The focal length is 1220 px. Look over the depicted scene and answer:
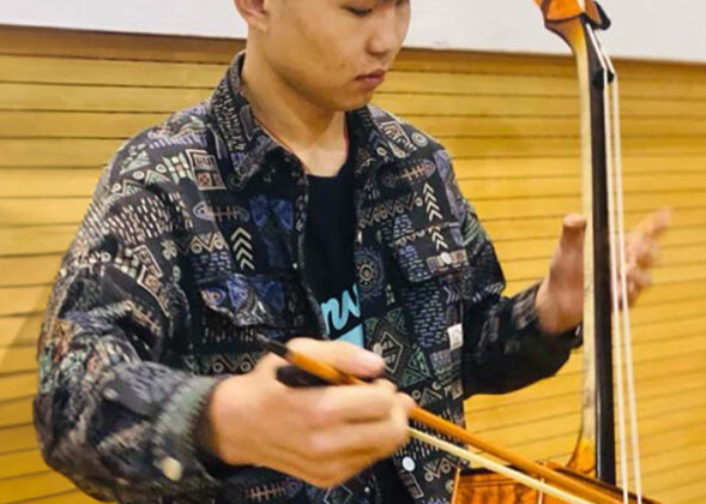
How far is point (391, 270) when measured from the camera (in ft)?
4.47

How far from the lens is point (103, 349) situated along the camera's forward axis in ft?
3.41

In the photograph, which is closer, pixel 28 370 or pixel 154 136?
pixel 154 136

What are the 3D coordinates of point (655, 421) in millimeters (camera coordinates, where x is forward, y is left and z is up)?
(2363, -582, -326)

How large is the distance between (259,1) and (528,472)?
1.84 feet

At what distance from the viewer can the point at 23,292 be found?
60.3 inches

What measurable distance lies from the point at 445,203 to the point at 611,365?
0.93 feet

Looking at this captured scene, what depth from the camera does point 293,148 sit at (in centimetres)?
134

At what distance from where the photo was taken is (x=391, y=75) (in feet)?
6.20

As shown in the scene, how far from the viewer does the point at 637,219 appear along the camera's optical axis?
90.4 inches

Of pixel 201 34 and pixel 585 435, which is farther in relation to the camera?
pixel 201 34

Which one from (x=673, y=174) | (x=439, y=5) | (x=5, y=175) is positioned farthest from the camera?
(x=673, y=174)

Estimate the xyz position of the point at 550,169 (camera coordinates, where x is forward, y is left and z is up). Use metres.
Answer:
(2.16, -0.35, 0.15)

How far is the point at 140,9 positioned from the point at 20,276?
1.23 ft

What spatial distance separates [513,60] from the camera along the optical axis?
2072 mm

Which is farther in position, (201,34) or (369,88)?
(201,34)

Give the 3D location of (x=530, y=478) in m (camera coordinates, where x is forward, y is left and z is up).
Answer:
(1.06, -0.15, -0.20)

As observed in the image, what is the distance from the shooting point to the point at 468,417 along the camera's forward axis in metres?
2.02

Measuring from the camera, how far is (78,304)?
110 cm

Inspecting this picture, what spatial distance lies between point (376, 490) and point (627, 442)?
1.10 m

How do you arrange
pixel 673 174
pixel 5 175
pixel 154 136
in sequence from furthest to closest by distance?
1. pixel 673 174
2. pixel 5 175
3. pixel 154 136

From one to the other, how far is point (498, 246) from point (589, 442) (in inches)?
31.6

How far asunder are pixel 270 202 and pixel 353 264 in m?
0.13
